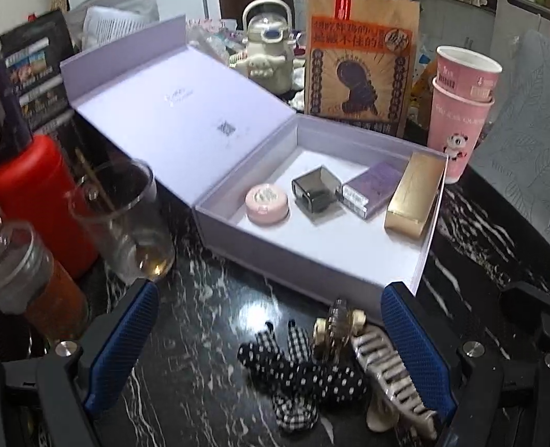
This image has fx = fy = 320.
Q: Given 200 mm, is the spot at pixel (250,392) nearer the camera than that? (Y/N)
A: N
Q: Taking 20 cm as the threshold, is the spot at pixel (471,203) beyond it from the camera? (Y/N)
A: Y
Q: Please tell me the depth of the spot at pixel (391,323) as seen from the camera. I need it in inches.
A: 4.2 in
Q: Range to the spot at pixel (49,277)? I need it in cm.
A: 23.0 cm
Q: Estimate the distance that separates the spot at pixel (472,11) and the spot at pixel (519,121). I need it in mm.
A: 1593 mm
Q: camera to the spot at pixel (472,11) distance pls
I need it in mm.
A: 1521 mm
